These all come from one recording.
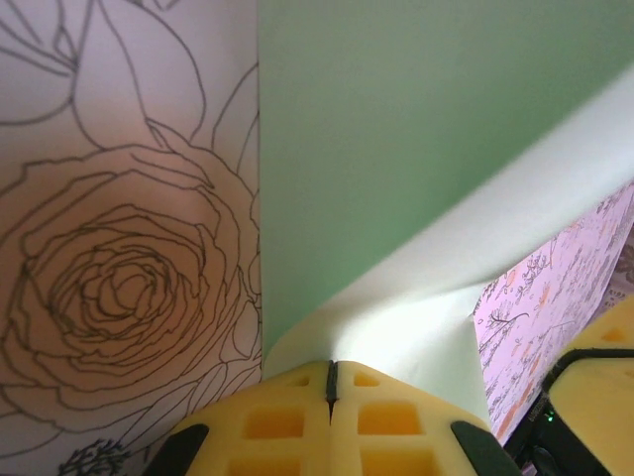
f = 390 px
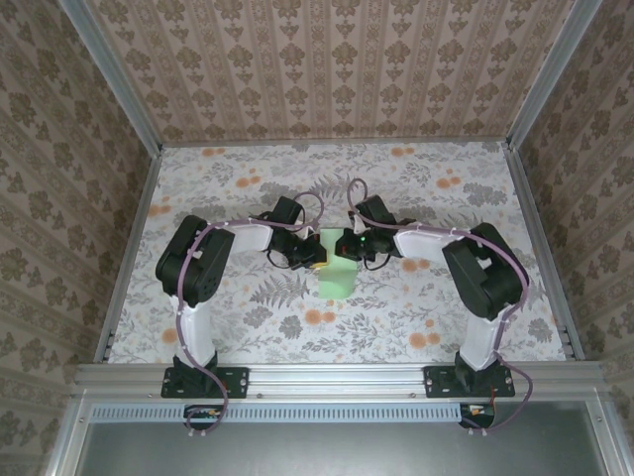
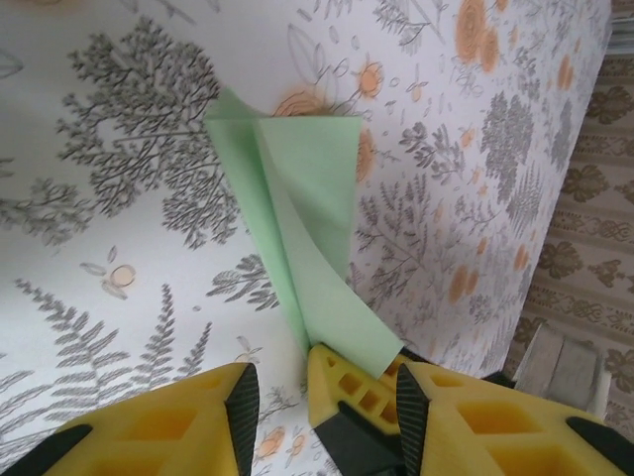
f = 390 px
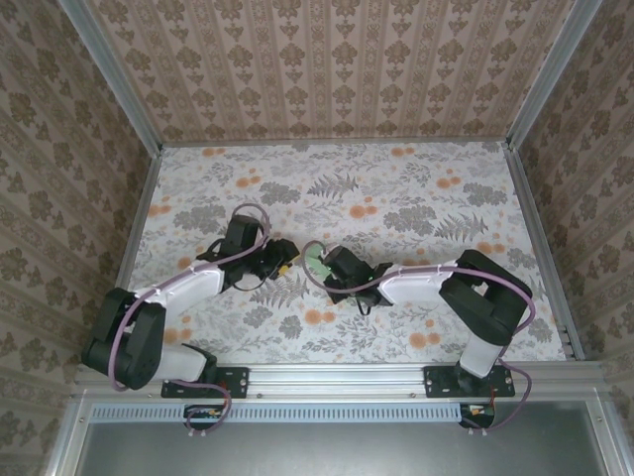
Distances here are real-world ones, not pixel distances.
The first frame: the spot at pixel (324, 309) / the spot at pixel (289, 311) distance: 1cm.
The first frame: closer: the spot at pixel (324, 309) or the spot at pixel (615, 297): The spot at pixel (324, 309).
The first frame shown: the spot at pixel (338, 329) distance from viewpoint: 9cm.
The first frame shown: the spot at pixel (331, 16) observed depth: 6cm.
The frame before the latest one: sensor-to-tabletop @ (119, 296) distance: 13cm.
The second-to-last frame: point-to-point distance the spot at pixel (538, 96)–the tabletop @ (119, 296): 45cm.
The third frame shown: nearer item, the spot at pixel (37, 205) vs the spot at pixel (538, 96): The spot at pixel (37, 205).
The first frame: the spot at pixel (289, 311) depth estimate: 8cm.
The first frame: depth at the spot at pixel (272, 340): 8cm.
